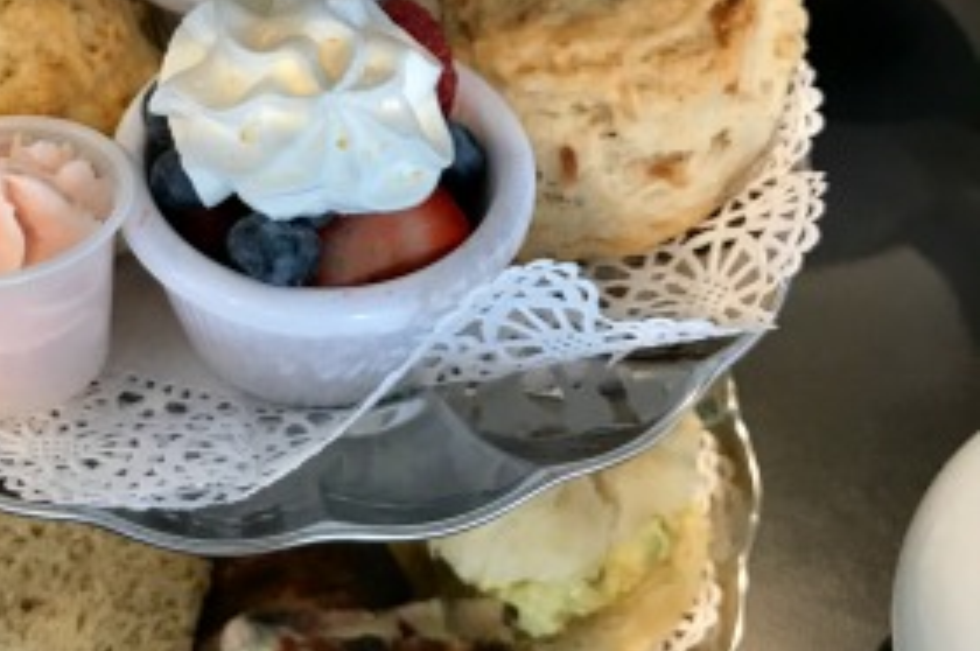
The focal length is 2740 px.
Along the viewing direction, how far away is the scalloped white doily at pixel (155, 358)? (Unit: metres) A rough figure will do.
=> roughly 0.59 m
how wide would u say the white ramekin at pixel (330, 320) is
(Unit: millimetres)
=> roughly 75 mm
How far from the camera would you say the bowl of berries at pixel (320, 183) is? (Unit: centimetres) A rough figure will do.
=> roughly 54 cm
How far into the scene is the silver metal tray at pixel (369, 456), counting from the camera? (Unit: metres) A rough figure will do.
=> roughly 0.57 m
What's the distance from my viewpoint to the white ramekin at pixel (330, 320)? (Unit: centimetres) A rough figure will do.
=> roughly 53 cm
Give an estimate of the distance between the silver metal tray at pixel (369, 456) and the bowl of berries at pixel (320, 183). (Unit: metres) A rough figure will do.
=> roughly 0.07 m
